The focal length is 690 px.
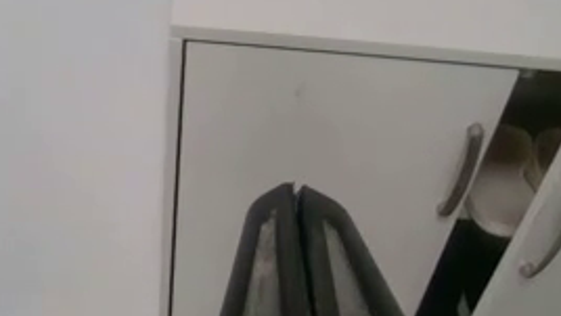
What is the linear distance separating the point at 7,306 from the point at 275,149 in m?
0.672

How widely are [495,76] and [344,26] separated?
0.377 feet

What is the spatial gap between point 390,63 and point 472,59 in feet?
0.188

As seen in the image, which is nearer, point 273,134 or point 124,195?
point 273,134

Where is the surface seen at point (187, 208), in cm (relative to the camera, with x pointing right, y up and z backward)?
(-7.5, -4.1, -54.0)

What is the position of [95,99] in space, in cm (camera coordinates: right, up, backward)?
(-21.7, 6.7, -79.7)

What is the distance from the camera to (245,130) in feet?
1.651

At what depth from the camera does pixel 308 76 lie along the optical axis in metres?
0.483

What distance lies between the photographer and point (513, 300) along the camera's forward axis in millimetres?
599

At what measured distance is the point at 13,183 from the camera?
85.7 cm

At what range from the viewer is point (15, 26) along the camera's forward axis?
2.418 ft

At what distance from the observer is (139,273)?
97.3 centimetres

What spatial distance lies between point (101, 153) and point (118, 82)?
0.341ft

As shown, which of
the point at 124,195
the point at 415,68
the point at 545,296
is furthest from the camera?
the point at 124,195

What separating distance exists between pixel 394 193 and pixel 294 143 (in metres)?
0.102

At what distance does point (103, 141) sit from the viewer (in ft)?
2.727

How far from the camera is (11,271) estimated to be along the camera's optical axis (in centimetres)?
95.2

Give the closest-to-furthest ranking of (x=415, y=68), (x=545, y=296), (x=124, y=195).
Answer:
(x=415, y=68) → (x=545, y=296) → (x=124, y=195)

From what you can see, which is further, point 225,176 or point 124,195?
point 124,195

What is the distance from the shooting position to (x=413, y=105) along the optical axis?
20.07 inches

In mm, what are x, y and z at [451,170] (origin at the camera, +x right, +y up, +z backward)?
(134, -11, -552)

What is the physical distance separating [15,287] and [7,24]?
422mm

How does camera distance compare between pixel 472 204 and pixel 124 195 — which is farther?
pixel 124 195
